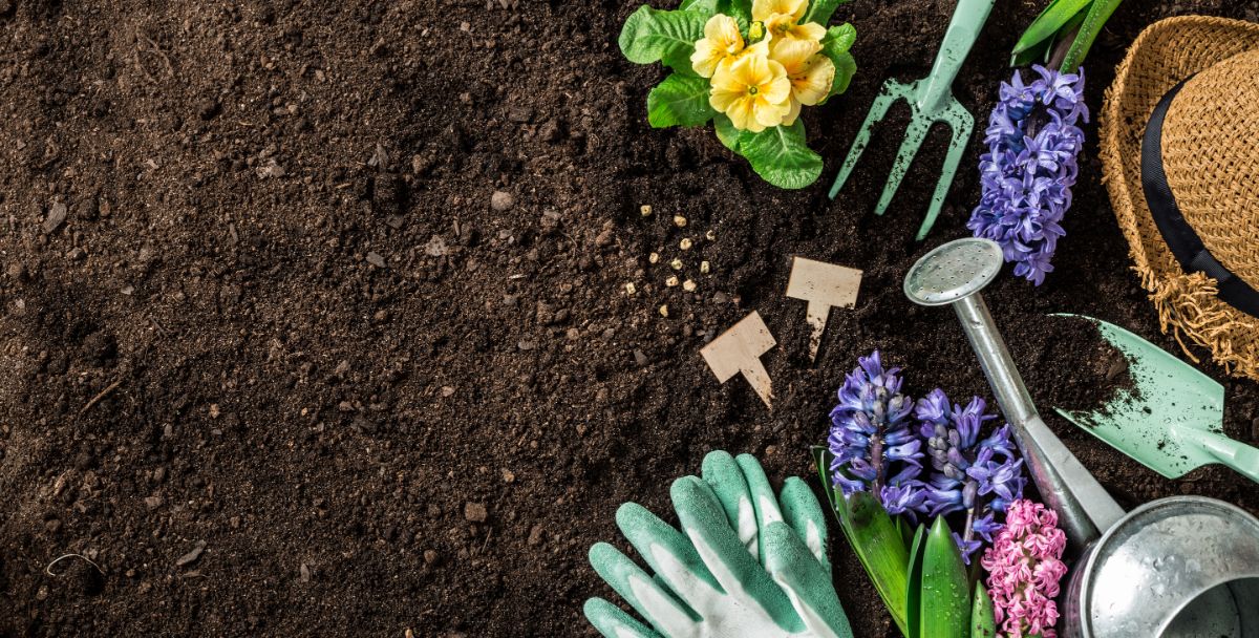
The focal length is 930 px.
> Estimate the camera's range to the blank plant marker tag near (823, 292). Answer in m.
About 0.603 m.
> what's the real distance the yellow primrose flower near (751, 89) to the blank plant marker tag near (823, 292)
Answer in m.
About 0.146 m.
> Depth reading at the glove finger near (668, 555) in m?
About 0.579 m.
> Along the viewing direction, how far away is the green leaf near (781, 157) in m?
About 0.571 m.
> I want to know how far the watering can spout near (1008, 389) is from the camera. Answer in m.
About 0.570 m.
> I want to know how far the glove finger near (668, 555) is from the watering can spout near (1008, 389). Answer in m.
About 0.233 m.
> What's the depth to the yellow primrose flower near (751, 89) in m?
About 0.530 m.
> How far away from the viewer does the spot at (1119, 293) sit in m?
About 0.599 m.
